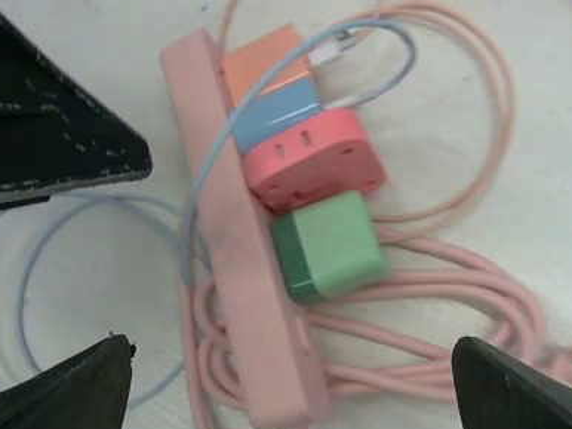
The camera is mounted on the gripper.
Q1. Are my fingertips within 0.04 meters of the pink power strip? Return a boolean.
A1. false

